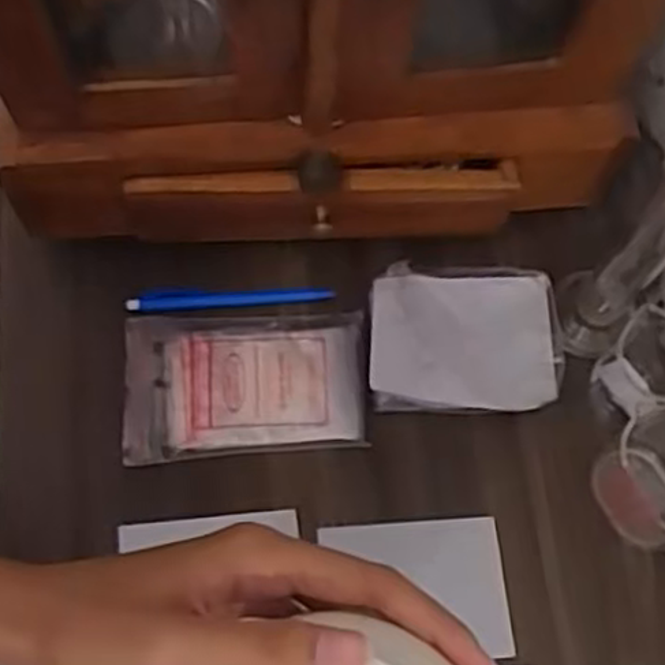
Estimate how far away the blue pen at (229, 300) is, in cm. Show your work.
Edges: (124, 304), (334, 294)
Real size across the view ≈ 14.3 cm
Apparent size = √((334 − 124)² + (304 − 294)²) = 210 px
Focal length ≈ 940 px
Depth = focal length × real size ÷ apparent size = 940 × 14.3 ÷ 210 = 64.0 cm
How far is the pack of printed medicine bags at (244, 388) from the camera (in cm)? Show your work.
Edges: (124, 391), (365, 386)
Real size across the view ≈ 15.6 cm
Apparent size = √((365 − 124)² + (391 − 386)²) = 241 px
Depth = focal length × real size ÷ apparent size = 940 × 15.6 ÷ 241 = 60.8 cm
